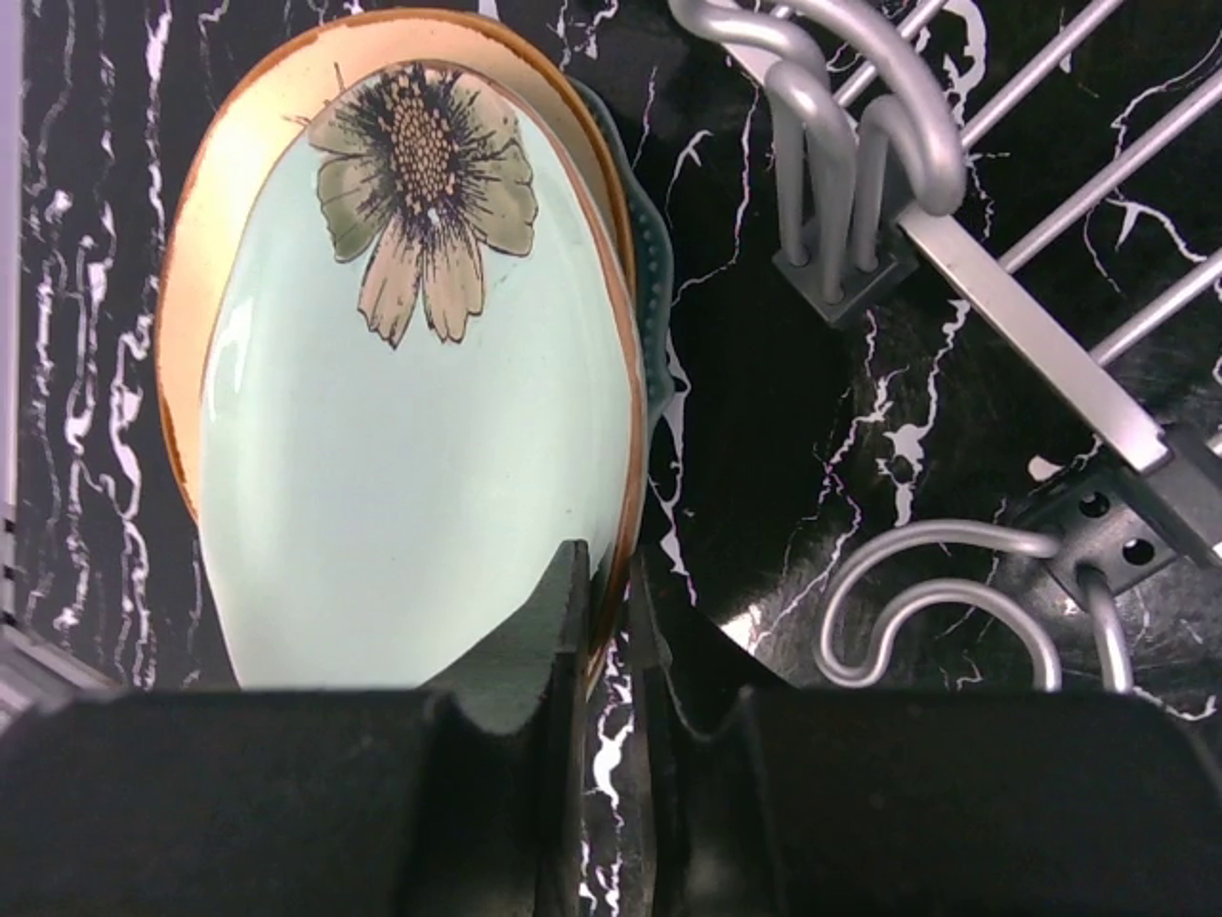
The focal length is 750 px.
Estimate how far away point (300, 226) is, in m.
0.23
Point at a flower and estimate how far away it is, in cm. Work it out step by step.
Position in the image: (426, 172)
Edges: (392, 67), (465, 330)
Size in pixels = √((465 − 392)² + (330 − 67)²) = 273 px
True size ≈ 6.9 cm
Depth = focal length × true size / size in pixels = 750 × 6.9 / 273 = 19.0 cm
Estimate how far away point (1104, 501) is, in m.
0.13
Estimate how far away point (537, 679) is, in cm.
8.2
